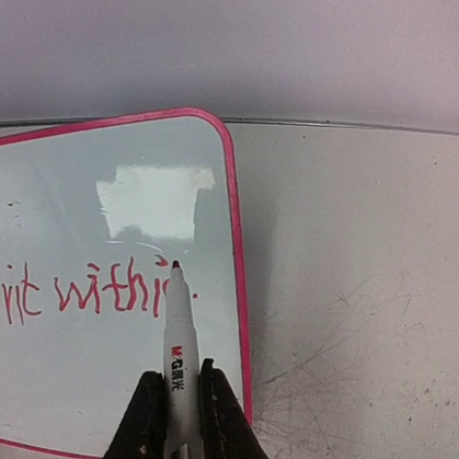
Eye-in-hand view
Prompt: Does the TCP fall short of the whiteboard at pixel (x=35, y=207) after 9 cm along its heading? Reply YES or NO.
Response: YES.

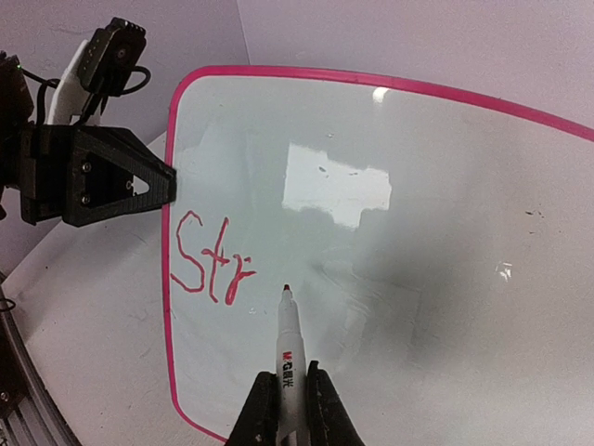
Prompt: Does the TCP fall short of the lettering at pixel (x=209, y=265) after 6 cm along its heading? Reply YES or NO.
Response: YES.

